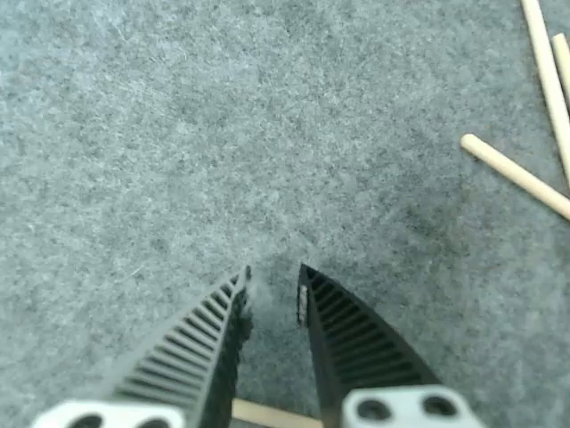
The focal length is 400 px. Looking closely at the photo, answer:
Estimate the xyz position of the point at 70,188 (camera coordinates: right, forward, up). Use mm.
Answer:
(-71, 136, 9)

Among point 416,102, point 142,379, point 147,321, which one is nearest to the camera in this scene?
point 142,379

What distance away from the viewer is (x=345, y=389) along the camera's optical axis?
81 millimetres

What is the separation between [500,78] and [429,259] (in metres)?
0.080

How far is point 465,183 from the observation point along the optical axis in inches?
6.18

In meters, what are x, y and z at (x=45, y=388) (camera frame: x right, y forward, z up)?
(-0.076, 0.128, -0.055)

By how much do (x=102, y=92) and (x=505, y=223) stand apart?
15.8 centimetres

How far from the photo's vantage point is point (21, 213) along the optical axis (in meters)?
0.133

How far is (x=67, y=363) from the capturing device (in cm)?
13.0

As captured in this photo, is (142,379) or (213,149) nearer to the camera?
(142,379)

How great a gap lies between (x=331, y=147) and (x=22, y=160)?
0.107m

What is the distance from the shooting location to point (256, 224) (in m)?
0.143

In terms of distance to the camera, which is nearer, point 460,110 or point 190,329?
point 190,329

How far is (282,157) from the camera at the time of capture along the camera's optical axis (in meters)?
0.147

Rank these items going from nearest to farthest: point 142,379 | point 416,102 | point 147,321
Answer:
1. point 142,379
2. point 147,321
3. point 416,102

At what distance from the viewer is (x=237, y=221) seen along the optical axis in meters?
0.142

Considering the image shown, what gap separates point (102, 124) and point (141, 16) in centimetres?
4.2

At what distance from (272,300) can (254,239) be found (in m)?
0.022

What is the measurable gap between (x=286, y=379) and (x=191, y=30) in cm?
12.9

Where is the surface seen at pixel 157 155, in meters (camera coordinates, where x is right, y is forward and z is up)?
(-0.044, 0.141, 0.021)

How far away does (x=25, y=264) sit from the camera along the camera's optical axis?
0.430 ft

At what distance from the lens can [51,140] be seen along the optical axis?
0.449 ft

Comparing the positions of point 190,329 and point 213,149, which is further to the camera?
point 213,149
